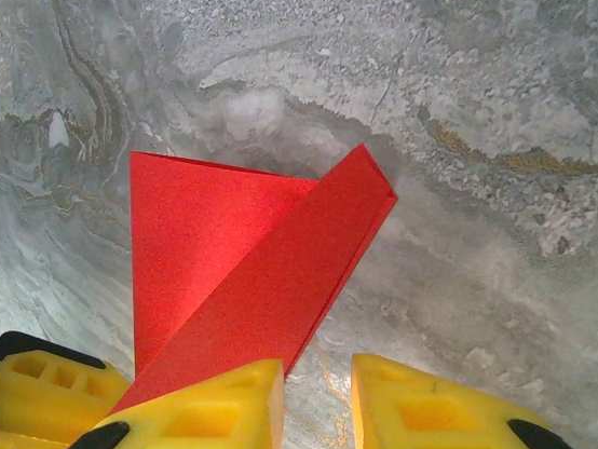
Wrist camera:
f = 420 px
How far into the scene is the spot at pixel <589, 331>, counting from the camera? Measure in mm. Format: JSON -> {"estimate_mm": 81}
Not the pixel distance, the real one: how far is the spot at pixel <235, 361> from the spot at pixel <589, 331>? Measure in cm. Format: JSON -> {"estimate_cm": 7.8}
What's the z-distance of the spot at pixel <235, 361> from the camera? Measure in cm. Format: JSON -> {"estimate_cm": 10.5}
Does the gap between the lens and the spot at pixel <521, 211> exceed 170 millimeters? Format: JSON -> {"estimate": false}
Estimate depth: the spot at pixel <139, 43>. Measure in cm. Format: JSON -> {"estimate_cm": 16.5}
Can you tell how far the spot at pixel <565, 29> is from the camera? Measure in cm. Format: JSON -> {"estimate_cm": 7.9}
